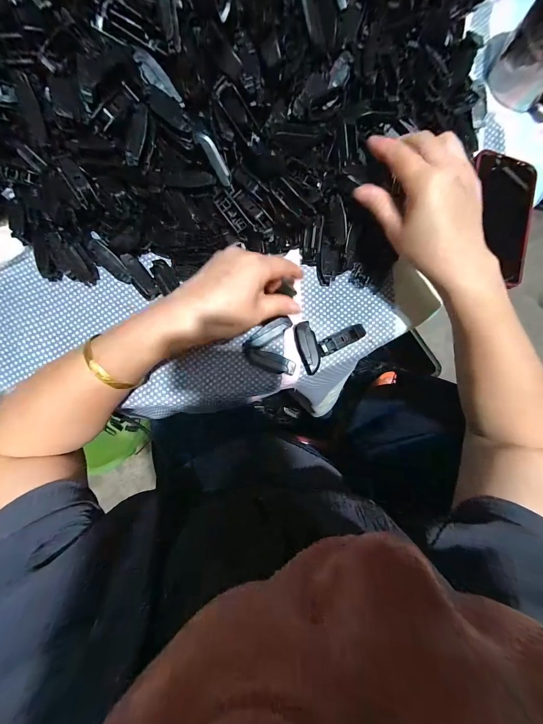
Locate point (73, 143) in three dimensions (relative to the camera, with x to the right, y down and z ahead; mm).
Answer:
(-174, -192, 253)

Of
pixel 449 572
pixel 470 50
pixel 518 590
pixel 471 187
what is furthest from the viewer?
pixel 470 50

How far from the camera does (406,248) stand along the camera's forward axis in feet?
0.79

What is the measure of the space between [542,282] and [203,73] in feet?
5.25

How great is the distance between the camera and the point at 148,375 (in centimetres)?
30.0

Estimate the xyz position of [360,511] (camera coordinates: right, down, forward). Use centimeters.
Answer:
(9.1, 15.2, 29.2)

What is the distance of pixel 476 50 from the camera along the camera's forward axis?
359 mm

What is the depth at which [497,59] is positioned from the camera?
0.36 meters

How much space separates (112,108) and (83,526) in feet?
1.07

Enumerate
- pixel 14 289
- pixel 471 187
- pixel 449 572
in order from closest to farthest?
pixel 471 187
pixel 449 572
pixel 14 289

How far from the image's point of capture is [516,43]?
33.4 centimetres

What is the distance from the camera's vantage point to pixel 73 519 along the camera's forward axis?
0.700 feet

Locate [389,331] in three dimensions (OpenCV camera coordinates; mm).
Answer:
(132, -34, 321)

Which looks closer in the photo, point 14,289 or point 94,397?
point 94,397

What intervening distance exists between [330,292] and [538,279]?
146.9 centimetres

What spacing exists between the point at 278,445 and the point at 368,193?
0.36 meters

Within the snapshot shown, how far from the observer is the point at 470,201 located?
22.0cm

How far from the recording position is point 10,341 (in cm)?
29.9

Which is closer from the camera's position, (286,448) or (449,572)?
(449,572)

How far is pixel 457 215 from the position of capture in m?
0.22

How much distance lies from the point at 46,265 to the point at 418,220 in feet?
1.18

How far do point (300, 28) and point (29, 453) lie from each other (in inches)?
16.95

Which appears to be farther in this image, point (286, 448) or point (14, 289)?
point (286, 448)
